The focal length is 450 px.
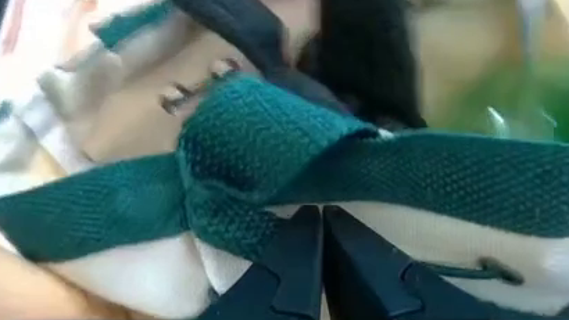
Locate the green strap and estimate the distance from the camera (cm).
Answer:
[287, 169], 10.3 cm

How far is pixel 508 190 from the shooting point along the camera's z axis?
9.5 centimetres

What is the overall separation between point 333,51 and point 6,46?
36.8 cm

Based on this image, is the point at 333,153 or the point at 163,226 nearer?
the point at 333,153

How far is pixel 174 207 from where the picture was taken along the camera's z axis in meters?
0.125

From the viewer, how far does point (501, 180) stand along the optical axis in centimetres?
9.4

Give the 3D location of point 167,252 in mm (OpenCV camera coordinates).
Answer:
(-33, 26, 129)

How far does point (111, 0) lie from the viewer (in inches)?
14.98

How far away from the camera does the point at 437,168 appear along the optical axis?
0.097 metres

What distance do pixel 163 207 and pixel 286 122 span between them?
0.045 meters

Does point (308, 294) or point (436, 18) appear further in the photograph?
point (436, 18)

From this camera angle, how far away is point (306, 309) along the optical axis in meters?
0.062

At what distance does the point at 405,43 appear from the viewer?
0.109m

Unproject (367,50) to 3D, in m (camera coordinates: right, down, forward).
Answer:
(0.021, -0.027, 0.113)

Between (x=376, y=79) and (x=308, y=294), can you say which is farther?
(x=376, y=79)

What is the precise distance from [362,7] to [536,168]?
0.171 feet

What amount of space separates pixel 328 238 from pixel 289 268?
20 mm

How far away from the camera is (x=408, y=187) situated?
100 millimetres
